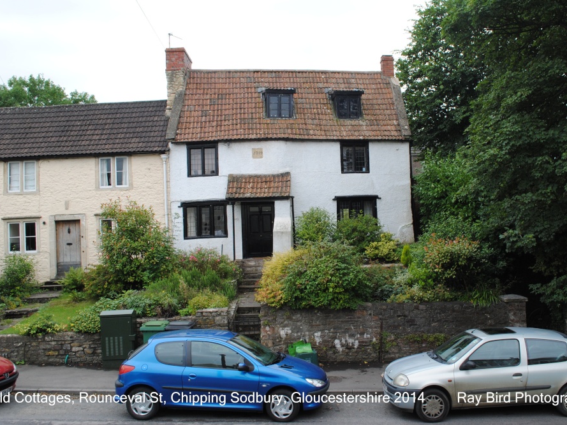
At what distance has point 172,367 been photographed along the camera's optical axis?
850 cm

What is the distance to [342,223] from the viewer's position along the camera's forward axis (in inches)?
722

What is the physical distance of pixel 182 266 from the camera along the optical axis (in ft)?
52.6

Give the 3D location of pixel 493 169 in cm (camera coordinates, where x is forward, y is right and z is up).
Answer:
(1091, 487, 101)

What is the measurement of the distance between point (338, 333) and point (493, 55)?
8251 millimetres

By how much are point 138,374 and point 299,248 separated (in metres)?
6.64

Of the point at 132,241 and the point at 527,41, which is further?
the point at 132,241

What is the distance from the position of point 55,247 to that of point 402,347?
14386mm

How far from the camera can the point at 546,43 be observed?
37.3ft

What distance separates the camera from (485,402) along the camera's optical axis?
8.32 m

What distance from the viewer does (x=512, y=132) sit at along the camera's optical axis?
1049 cm

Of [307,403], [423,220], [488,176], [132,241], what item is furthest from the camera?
[423,220]

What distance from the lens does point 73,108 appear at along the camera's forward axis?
21.6m

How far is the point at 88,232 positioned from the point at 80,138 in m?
4.00

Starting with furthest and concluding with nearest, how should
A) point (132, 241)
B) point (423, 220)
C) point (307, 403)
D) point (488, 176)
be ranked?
point (423, 220), point (132, 241), point (488, 176), point (307, 403)

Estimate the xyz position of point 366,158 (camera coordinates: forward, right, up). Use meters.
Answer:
(19.80, 3.48, 2.24)

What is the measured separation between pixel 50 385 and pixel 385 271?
357 inches

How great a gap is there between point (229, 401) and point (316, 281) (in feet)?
13.4

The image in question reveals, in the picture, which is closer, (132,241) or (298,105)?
(132,241)

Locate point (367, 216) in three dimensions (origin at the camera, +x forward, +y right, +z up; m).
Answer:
(18.84, 3.33, -0.15)

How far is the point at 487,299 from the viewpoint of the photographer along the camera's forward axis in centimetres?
1167

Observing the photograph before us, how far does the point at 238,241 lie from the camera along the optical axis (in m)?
18.8

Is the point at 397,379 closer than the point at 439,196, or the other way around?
the point at 397,379
